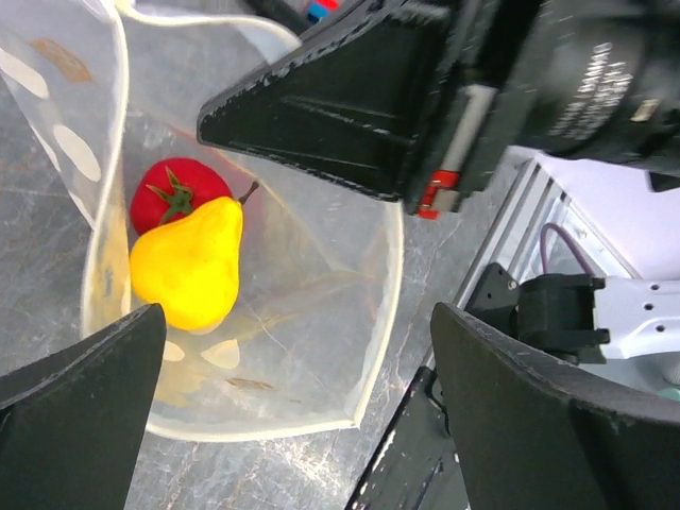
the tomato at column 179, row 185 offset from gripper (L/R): left: 9.3 centimeters
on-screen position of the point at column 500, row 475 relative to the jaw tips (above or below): below
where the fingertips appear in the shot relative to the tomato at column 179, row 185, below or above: below
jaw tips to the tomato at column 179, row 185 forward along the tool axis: 18.8 centimeters
